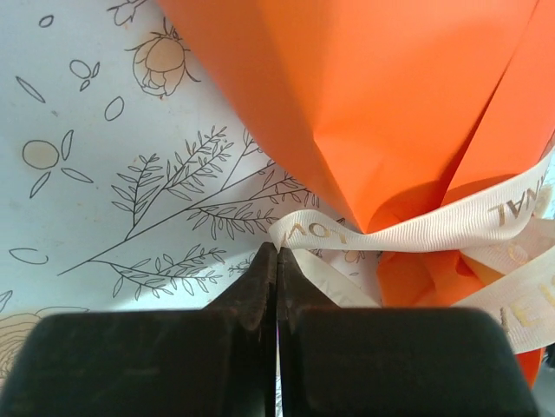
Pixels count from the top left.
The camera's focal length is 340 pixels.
Please report the distance between the lens and pixel (199, 44).

Looks like 0.088m.

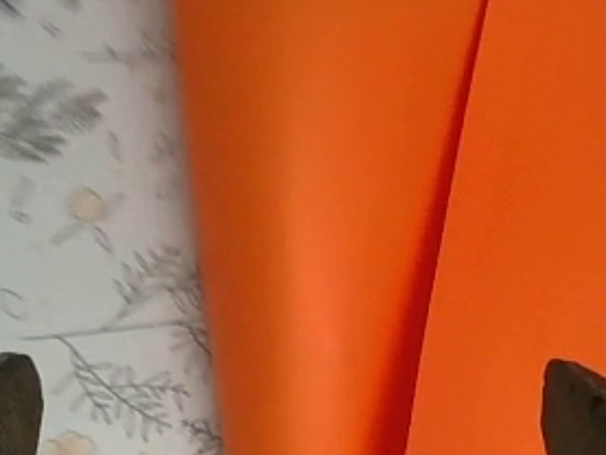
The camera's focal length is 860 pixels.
Please report the distance between the lens and pixel (583, 92).

Looks like 0.268m.

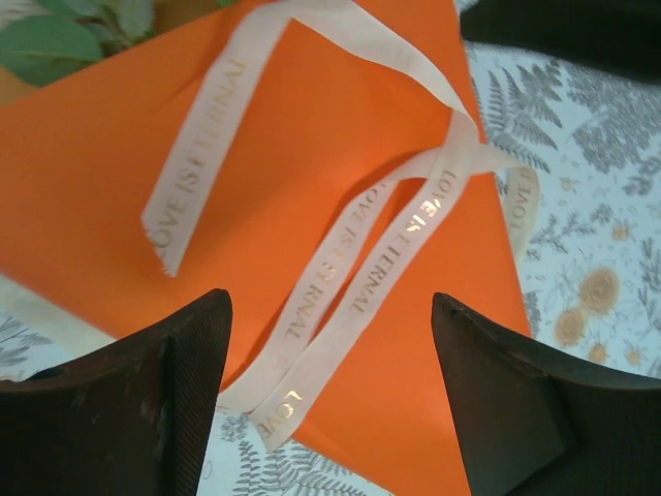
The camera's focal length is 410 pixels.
Please report the distance between the lens and pixel (503, 158).

Looks like 0.285m.

